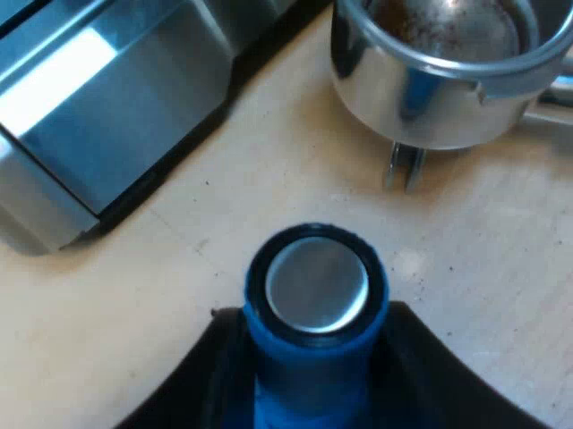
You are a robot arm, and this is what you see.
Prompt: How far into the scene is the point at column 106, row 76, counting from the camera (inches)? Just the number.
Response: 5.8

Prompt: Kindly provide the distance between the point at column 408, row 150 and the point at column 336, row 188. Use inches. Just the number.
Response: 1.1

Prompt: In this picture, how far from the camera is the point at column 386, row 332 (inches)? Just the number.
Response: 4.1

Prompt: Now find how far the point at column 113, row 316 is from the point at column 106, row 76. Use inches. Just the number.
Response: 2.9

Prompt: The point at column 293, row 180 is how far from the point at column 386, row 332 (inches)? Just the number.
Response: 3.6

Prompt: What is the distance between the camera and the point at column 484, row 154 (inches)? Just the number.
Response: 7.1

